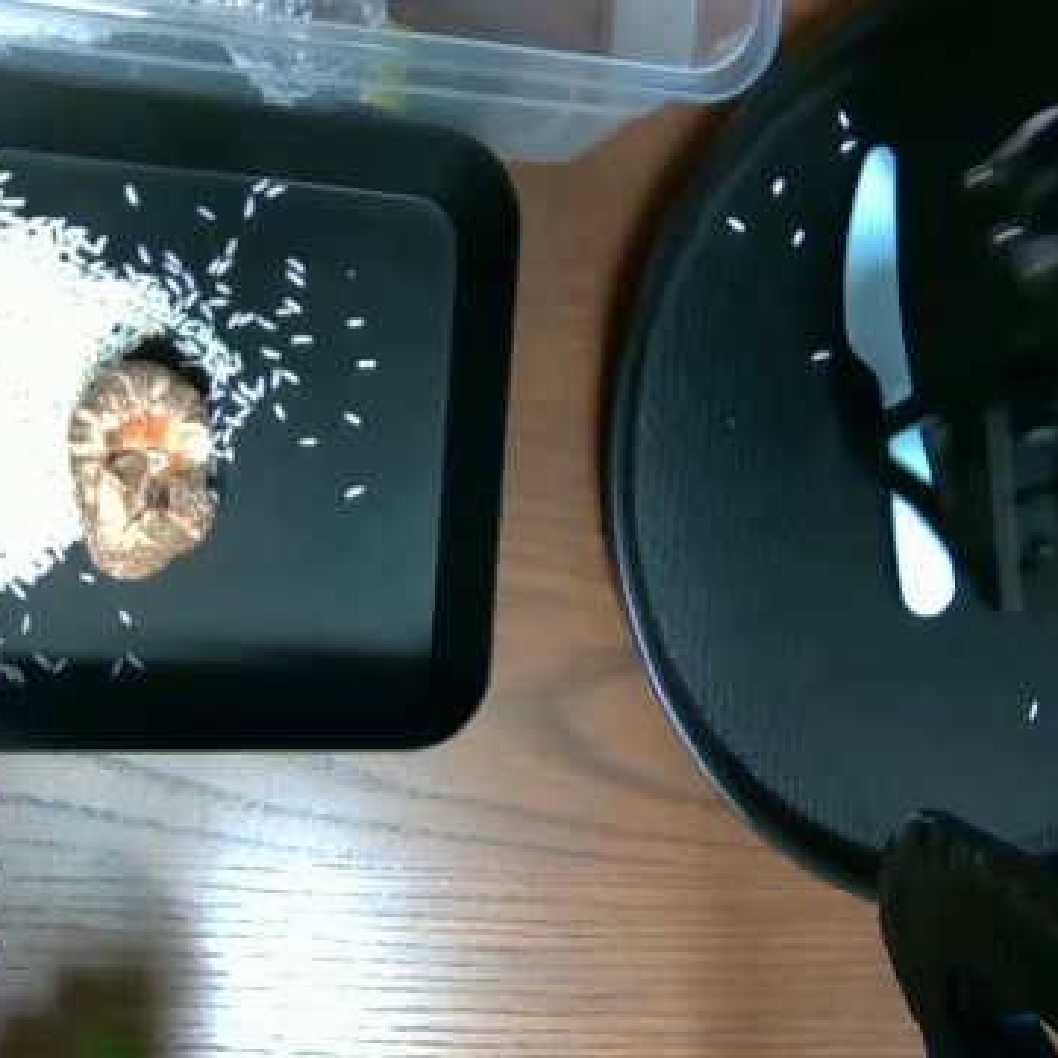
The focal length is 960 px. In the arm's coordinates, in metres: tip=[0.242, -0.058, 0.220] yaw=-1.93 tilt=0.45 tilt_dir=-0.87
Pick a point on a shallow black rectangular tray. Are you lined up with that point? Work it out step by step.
Shallow black rectangular tray: pixel (315, 627)
Going straight down, the gripper lands at: (275, 582)
Gap right in the image ≈ 0.013 m
Gap up in the image ≈ -0.015 m
Image right, in the arm's axes = (cos(yaw), sin(yaw)) = (cos(-1.93), sin(-1.93)) = (-0.352, -0.936)
Image up, in the arm's axes = (-sin(yaw), cos(yaw)) = (0.936, -0.352)
Move = gap right × image right + gap up × image up = 0.013 × (-0.352, -0.936) + (-0.015) × (0.936, -0.352) = (-0.019, -0.007) m
New position = tip + move = (0.242, -0.058) + (-0.019, -0.007) = (0.223, -0.065) m
Length of the move = √((-0.019)² + (-0.007)²) = 0.02025 m
Lined up (within 0.02 m)? 0.02025 ≥ 0.02, so no
